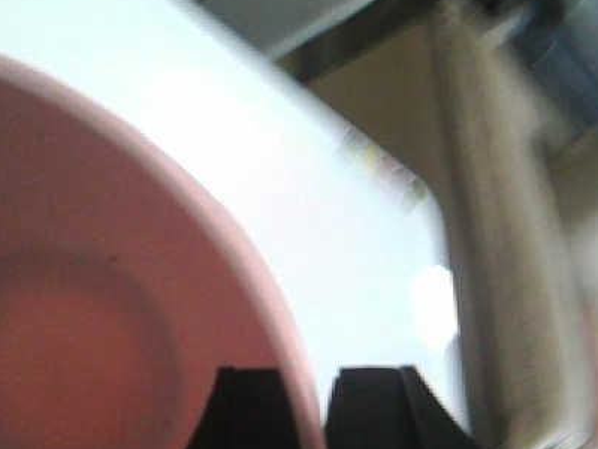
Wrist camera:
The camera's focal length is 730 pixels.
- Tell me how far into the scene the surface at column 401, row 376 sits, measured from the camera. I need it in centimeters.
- 11.1 cm
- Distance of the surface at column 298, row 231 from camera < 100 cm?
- yes
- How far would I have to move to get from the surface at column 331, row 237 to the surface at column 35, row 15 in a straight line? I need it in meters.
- 0.329 m
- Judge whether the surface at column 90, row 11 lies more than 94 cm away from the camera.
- no
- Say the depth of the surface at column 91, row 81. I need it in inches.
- 20.8 in
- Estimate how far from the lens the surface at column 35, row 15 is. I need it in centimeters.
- 50.7 cm
